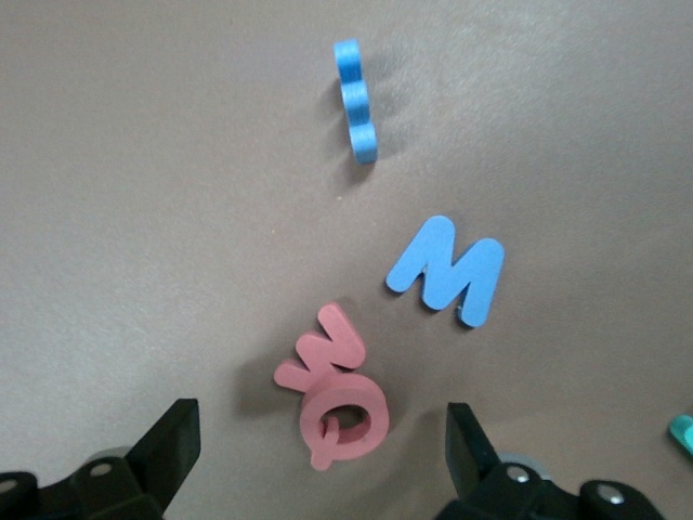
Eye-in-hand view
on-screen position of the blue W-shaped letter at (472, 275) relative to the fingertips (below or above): above
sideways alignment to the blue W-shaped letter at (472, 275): 54 millimetres to the right
